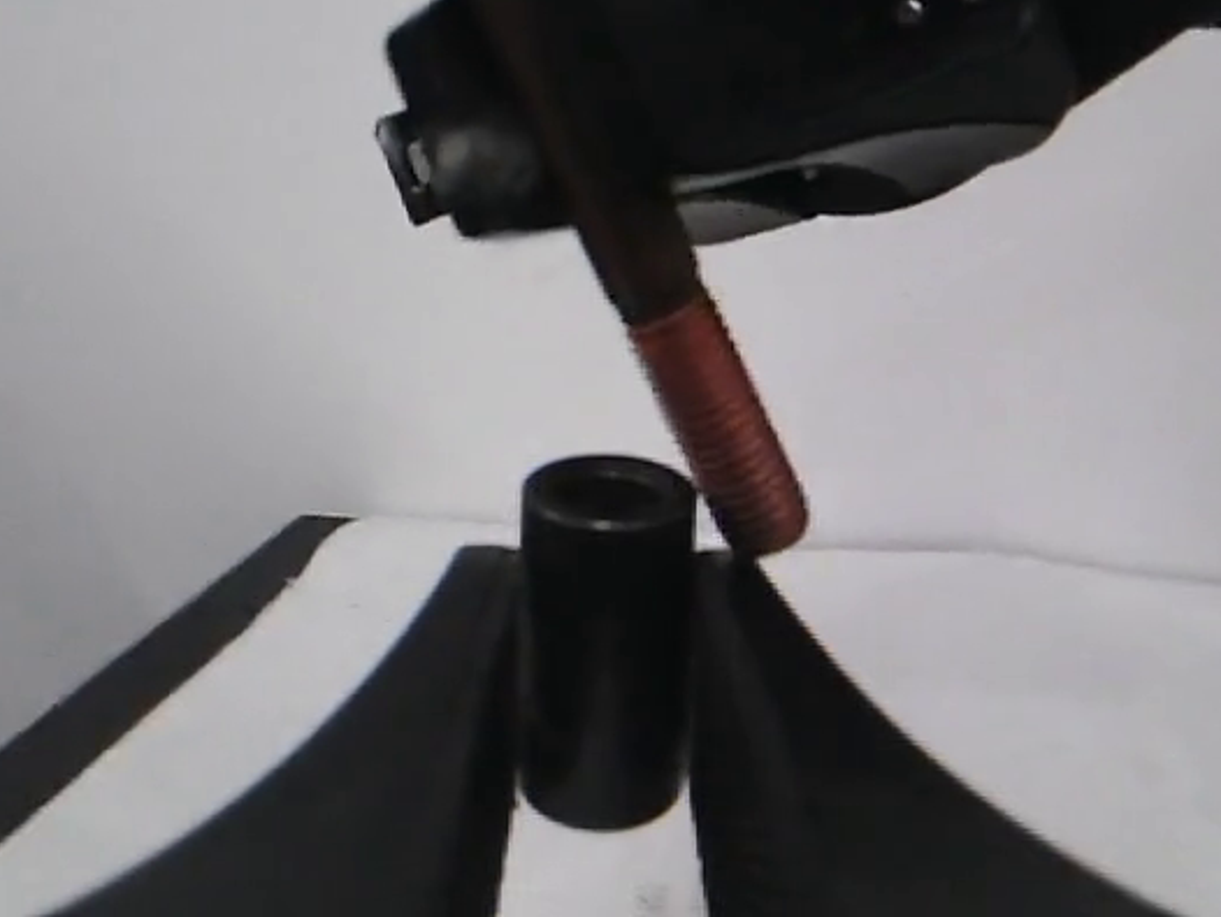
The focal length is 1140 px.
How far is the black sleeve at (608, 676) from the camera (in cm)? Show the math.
Real span ≈ 3.6 cm
Endpoints: (608, 456), (608, 832)
Span in pixels = 832 − 456 = 376 px
Distance from the camera = focal length × real span ÷ span in pixels = 1140 × 3.6 ÷ 376 = 10.9 cm
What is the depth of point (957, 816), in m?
0.07
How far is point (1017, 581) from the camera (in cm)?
69.6
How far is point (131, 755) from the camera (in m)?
0.57
